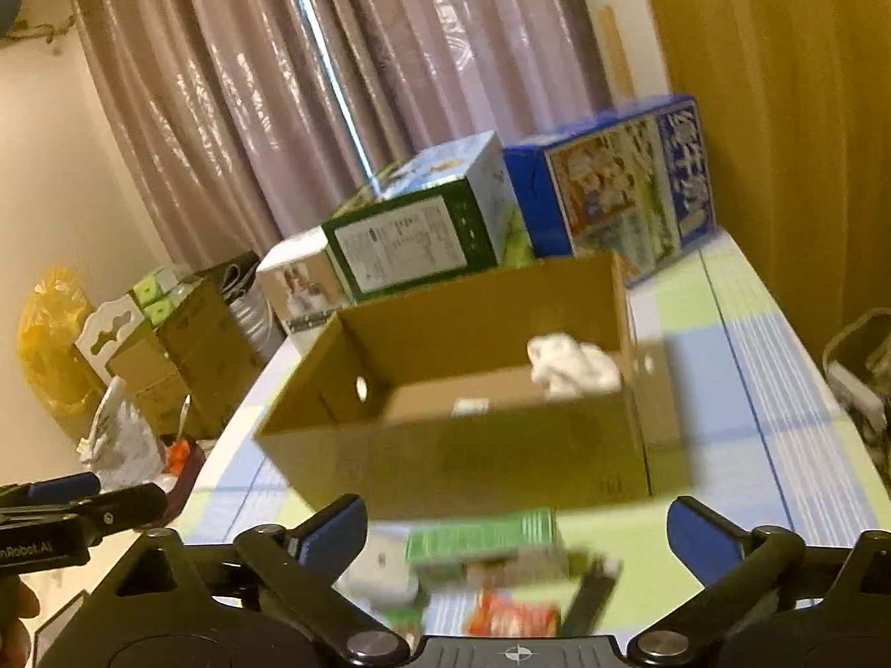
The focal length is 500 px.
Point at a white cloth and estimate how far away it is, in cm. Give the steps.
Pixel: (571, 368)
Opposite edges: (532, 370), (611, 358)
Span in pixels = √((611 - 532)² + (370 - 358)²) = 80 px
Actual span ≈ 8.5 cm
Depth = focal length · actual span / span in pixels = 500 · 8.5 / 80 = 53.1 cm
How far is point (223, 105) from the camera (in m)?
1.330
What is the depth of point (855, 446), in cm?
36.2
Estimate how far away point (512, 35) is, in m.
1.254
